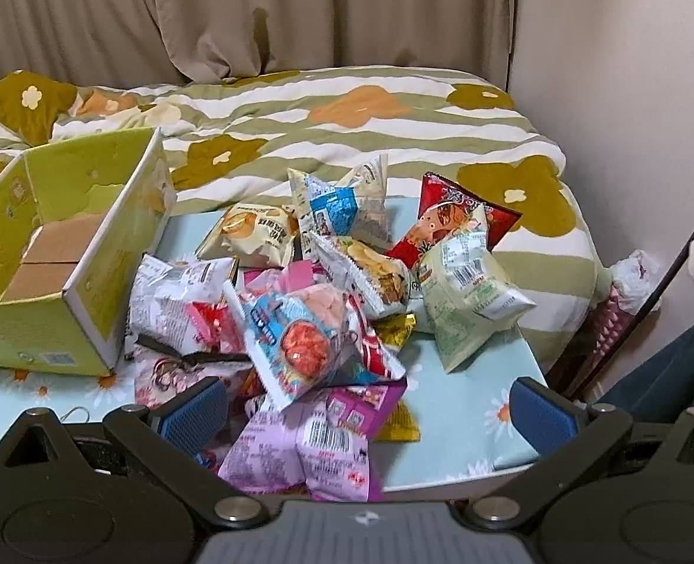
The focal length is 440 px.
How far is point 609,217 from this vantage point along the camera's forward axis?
987 millimetres

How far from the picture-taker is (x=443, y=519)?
5.4 cm

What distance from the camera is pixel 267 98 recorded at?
122.3 centimetres

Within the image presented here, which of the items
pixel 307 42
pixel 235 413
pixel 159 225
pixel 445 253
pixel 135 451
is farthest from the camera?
pixel 307 42

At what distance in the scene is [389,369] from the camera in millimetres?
333

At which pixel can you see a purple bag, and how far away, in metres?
(311,445), 0.270 metres

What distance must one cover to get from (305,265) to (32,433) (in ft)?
1.115

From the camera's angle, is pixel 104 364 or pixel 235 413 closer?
pixel 235 413

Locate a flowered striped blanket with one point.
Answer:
(299, 115)

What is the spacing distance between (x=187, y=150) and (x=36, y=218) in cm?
58.2

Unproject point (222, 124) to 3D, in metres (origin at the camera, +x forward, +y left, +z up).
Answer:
(1.183, 0.364, 0.456)

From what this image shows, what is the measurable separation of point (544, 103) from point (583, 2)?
0.402 m

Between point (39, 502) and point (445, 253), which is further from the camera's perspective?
point (445, 253)

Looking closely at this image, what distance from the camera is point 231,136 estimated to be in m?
1.102

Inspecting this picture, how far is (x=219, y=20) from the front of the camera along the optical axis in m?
1.292

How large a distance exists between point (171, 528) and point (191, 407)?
0.196 feet

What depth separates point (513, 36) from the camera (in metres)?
1.349

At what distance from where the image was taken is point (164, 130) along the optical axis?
1.153m

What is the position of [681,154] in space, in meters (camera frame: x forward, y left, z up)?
(0.674, -0.678, 0.261)
